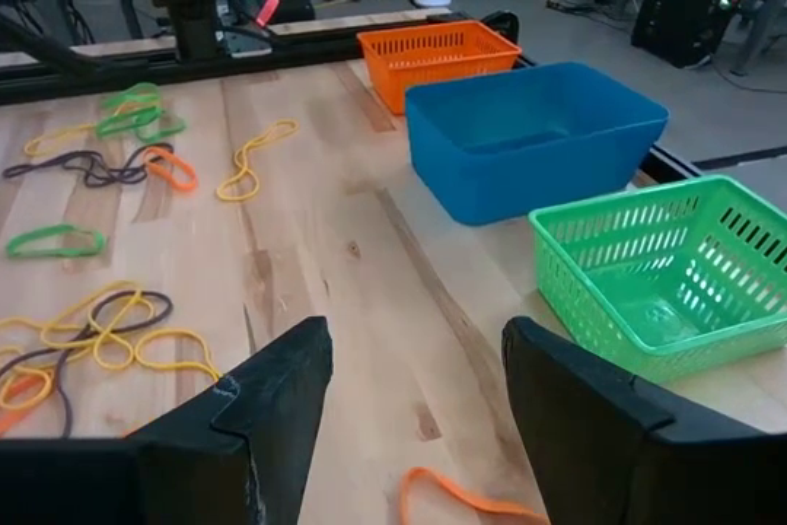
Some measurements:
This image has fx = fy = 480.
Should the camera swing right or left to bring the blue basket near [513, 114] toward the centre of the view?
right
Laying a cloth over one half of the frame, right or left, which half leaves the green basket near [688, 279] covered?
right
